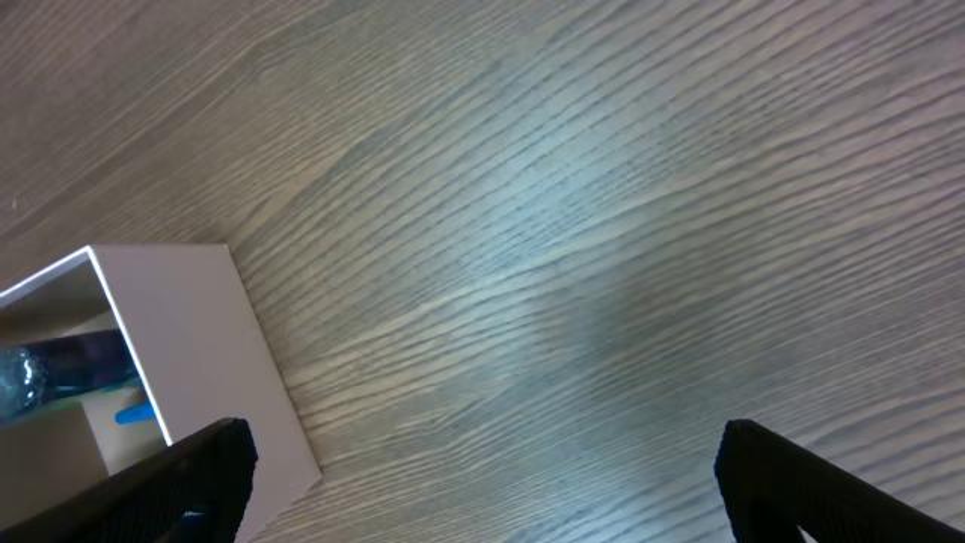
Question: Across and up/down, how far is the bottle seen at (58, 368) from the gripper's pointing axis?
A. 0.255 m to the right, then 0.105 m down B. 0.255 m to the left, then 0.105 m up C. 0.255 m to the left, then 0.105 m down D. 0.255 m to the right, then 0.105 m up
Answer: C.

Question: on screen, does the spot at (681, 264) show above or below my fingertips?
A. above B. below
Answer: A.

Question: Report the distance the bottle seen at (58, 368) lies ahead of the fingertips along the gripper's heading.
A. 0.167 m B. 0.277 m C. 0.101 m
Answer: A.

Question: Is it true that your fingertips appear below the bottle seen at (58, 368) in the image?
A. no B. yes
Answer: B.

